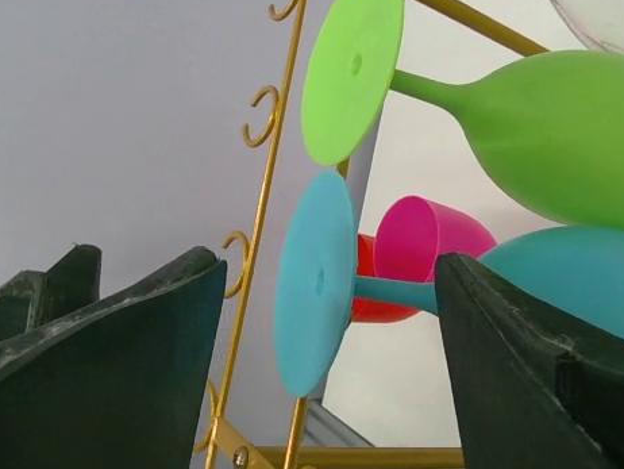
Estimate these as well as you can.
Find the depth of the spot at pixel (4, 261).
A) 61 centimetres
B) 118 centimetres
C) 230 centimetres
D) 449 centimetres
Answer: A) 61 centimetres
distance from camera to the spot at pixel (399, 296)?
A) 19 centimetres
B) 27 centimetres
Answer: A) 19 centimetres
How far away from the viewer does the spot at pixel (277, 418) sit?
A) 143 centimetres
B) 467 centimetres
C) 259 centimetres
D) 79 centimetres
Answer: D) 79 centimetres
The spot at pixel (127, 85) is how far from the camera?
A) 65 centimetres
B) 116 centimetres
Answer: A) 65 centimetres
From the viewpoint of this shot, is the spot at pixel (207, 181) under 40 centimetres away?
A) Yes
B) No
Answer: B) No
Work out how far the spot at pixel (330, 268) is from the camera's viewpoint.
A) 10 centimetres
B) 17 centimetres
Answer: B) 17 centimetres
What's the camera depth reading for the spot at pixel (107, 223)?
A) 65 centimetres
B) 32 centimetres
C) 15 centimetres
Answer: A) 65 centimetres
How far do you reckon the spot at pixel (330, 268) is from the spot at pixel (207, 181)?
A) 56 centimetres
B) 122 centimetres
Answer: A) 56 centimetres
